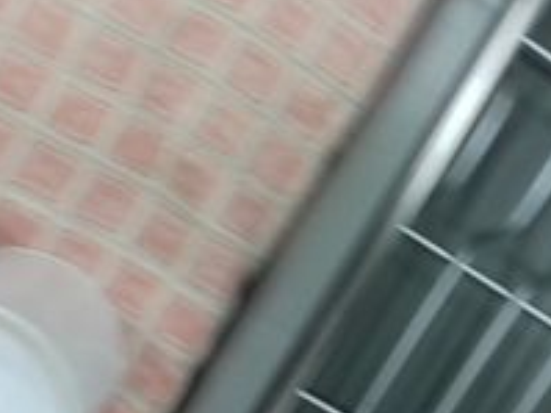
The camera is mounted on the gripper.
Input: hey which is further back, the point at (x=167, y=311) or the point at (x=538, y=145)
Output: point at (x=538, y=145)
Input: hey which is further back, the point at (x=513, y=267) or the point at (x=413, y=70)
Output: point at (x=513, y=267)
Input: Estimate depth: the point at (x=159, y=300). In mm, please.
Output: 300
